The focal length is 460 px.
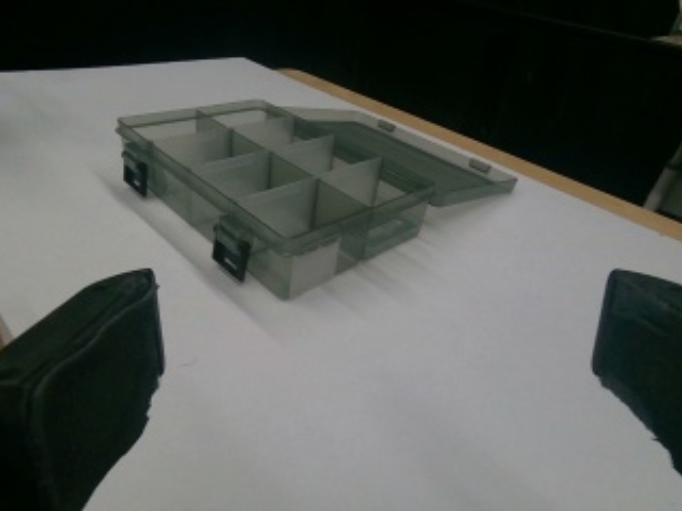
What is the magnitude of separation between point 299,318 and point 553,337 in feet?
0.470

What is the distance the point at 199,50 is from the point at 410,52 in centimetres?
100.9

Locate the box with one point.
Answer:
(280,186)

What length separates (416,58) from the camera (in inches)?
62.37

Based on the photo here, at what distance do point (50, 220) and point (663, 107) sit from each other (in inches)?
66.31

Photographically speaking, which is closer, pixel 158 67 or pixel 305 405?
pixel 305 405

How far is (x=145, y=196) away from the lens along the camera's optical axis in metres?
0.320

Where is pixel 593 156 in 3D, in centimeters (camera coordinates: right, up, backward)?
(85.0, 33.4, -155.7)

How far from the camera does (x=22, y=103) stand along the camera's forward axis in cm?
44.2

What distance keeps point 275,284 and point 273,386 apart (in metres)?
0.064

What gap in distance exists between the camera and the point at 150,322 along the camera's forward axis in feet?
0.259

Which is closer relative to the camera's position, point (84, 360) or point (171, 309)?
point (84, 360)

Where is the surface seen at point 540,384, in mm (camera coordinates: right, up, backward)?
(99, -64, -230)

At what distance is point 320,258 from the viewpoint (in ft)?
0.839

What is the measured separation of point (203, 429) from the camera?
185mm

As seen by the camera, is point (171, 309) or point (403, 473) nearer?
point (403, 473)

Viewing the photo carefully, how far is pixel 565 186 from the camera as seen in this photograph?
1.583 feet

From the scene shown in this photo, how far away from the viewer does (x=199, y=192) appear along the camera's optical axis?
27.5cm
